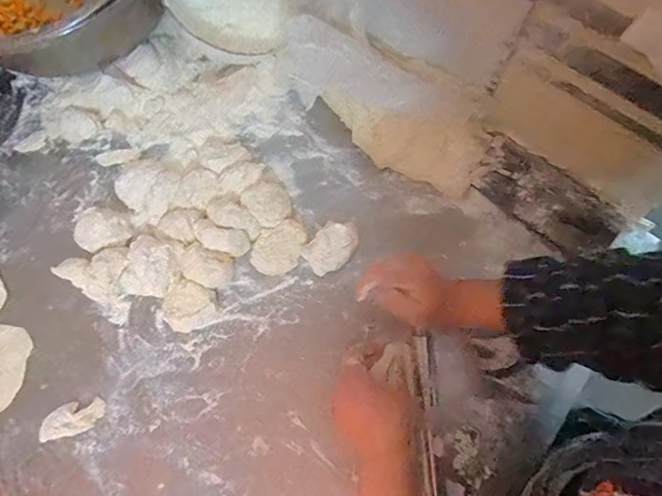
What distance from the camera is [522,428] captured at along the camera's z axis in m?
0.468

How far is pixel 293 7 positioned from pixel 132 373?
506 mm

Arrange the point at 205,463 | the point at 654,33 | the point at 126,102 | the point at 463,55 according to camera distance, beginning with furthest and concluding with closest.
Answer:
the point at 126,102, the point at 463,55, the point at 205,463, the point at 654,33

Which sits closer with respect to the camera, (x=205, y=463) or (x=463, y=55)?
(x=205, y=463)

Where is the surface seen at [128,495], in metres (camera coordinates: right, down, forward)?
(-0.211, 0.257, 0.454)

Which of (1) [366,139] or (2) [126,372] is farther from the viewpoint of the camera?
(1) [366,139]

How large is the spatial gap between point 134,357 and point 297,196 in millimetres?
271

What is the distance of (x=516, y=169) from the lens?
55.9 centimetres

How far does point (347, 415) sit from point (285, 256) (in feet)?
0.652

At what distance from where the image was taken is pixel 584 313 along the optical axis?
14.50 inches

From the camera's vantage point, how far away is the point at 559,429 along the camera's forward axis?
46.0 centimetres

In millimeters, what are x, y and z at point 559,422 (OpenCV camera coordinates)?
(241, 185, 462)

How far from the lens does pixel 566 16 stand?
41.5cm

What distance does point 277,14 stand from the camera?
599 millimetres

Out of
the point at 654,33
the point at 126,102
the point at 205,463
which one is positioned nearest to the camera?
the point at 654,33

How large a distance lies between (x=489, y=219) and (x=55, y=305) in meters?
0.534

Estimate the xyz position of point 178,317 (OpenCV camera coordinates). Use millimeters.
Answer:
(-173, 79, 495)

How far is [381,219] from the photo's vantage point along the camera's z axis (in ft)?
1.793

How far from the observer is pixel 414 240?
53.9 centimetres

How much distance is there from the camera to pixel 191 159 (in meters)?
0.574

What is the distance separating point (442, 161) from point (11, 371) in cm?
56.0

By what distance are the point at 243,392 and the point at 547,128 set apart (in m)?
0.512
